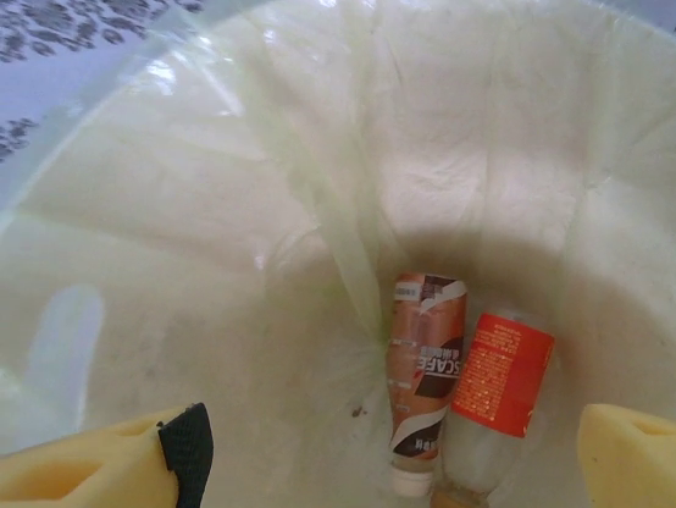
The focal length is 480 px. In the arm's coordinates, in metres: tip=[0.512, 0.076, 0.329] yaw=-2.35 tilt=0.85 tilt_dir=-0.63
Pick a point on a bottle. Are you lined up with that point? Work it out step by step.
Bottle: at (497, 391)
Going straight down, the gripper lands at: (455, 439)
Offset right in the picture ≈ 0.031 m
Offset up in the picture ≈ 0.031 m
Picture right, in the arm's axes = (cos(yaw), sin(yaw)) = (cos(-2.35), sin(-2.35)) = (-0.703, -0.711)
Picture up, in the arm's axes = (-sin(yaw), cos(yaw)) = (0.711, -0.703)
Move = offset right * picture right + offset up * picture up = 0.031 * (-0.703, -0.711) + 0.031 * (0.711, -0.703) = (0.000, -0.044) m
Goal = tip + move = (0.512, 0.076) + (0.000, -0.044) = (0.512, 0.032) m
Length of the move = sqrt(0.000^2 + (-0.044)^2) = 0.044 m
Lined up (within 0.02 m)? 0.044 >= 0.02, so no
